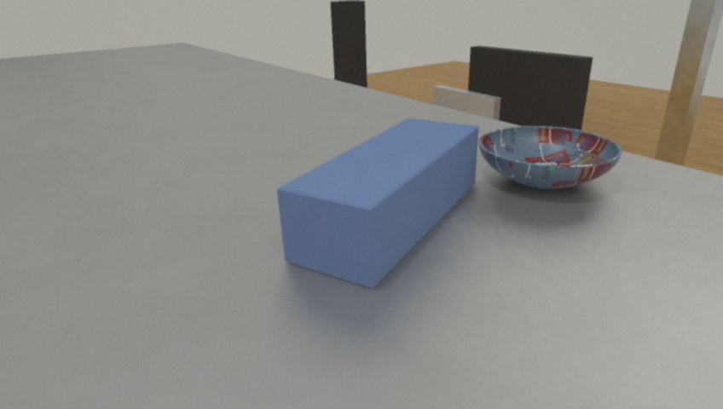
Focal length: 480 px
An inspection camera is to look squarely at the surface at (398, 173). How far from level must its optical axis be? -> 90°.
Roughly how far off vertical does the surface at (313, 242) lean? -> 0°.
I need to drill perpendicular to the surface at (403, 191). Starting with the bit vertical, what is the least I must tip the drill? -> 89°.
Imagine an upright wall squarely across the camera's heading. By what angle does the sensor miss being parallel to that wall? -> 24°.
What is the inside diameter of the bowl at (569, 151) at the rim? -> 8.9 centimeters.
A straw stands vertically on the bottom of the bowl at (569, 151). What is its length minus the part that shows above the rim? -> 2.1 centimeters.
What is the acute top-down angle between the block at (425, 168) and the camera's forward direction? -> 32°.
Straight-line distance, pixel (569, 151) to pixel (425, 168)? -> 16.6 centimeters.
